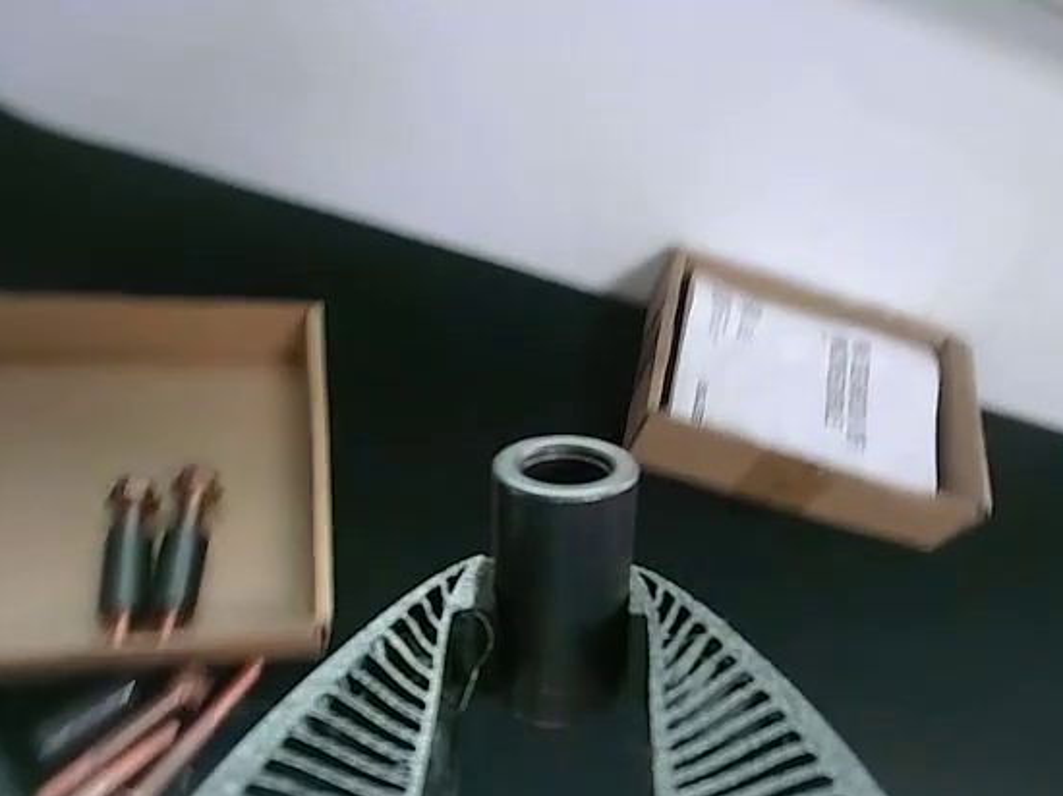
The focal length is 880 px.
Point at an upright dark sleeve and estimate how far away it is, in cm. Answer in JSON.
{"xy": [561, 509], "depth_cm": 11.5}
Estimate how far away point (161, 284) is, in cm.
45.6
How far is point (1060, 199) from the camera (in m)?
0.421
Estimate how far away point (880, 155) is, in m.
0.414
